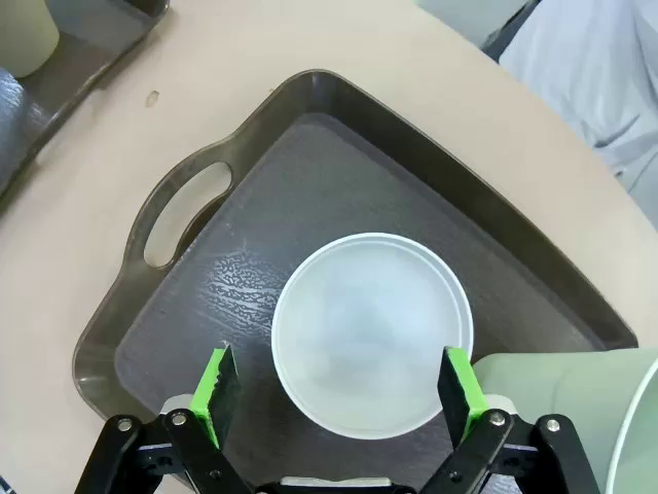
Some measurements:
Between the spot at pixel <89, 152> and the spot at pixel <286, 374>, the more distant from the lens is the spot at pixel <89, 152>.
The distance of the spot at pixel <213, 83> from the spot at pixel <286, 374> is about 0.227 metres.
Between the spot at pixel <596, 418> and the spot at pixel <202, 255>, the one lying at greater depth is the spot at pixel <202, 255>.
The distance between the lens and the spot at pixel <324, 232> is 0.256 metres.
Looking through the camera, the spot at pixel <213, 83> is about 0.267 metres away.
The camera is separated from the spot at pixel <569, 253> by 0.287 metres.
